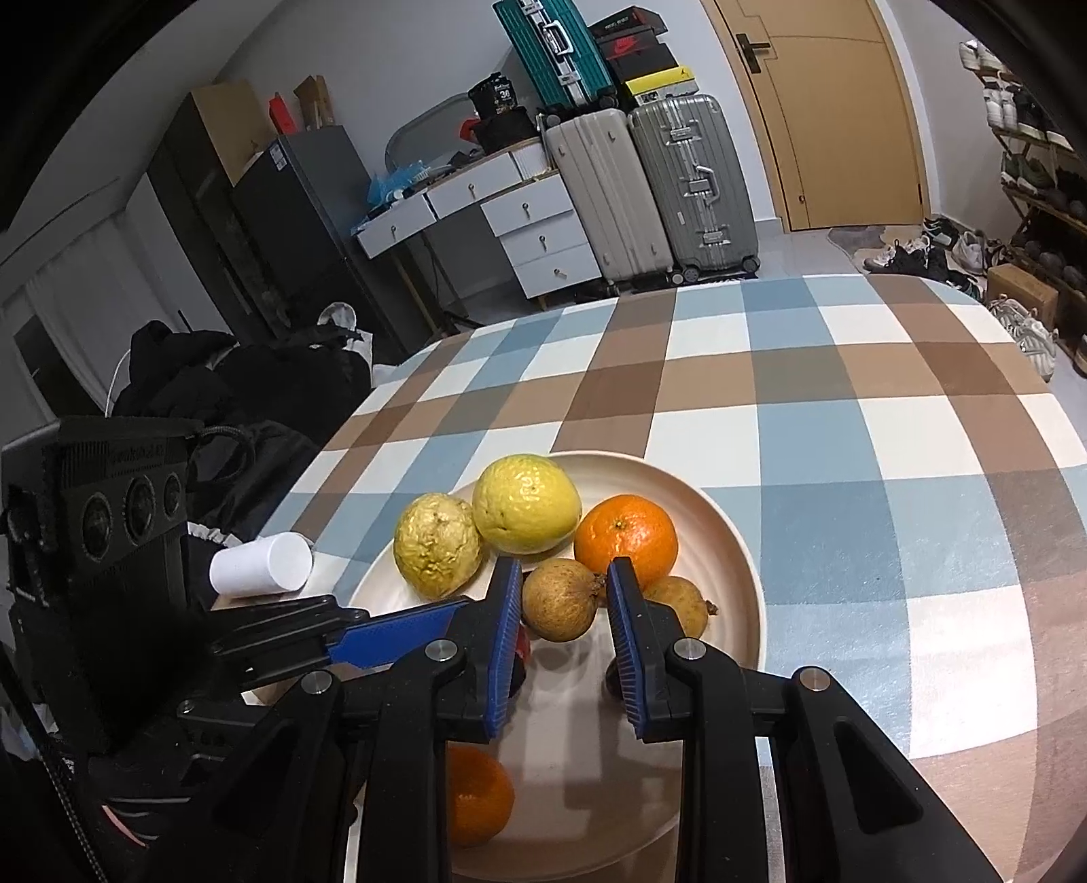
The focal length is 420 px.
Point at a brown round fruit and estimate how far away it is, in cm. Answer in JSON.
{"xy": [558, 598], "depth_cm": 12.2}
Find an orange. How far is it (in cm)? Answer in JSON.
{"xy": [626, 539], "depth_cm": 16.1}
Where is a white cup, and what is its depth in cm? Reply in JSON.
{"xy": [261, 564], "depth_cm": 26.0}
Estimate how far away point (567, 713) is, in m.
0.150
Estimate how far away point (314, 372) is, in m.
0.742
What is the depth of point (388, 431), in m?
0.416
